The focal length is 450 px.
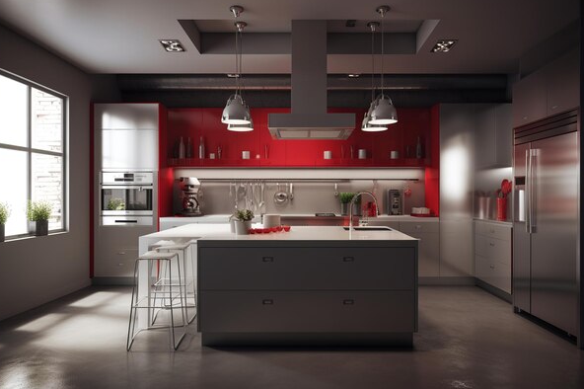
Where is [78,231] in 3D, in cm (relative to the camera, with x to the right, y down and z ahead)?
(-279, 48, 588)

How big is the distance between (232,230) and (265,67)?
2.39m

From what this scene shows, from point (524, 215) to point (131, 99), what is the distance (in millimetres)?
5681

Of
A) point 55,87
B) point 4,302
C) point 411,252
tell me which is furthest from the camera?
point 55,87

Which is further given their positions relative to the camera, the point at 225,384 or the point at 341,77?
the point at 341,77

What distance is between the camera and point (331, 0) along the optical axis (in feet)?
12.6

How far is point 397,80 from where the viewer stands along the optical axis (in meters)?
6.15

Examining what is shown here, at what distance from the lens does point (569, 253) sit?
3800 millimetres

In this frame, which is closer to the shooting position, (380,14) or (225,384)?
(225,384)

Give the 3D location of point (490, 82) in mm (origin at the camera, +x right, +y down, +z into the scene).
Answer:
(2737, -1541, 6151)

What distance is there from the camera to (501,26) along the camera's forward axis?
4.31m

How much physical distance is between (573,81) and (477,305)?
2.63 metres

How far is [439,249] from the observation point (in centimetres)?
625

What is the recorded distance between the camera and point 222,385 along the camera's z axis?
293cm

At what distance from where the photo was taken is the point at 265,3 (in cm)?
393

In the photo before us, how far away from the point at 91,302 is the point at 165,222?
145 cm

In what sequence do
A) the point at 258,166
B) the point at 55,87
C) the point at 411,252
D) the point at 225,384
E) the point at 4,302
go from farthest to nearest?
the point at 258,166
the point at 55,87
the point at 4,302
the point at 411,252
the point at 225,384

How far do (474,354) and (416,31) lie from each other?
3409 millimetres

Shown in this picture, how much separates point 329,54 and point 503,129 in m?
2.63

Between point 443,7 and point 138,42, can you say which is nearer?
point 443,7

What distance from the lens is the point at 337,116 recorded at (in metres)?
4.20

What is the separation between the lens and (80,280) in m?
5.93

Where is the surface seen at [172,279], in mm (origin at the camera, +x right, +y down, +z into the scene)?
(-1280, 911, 4794)
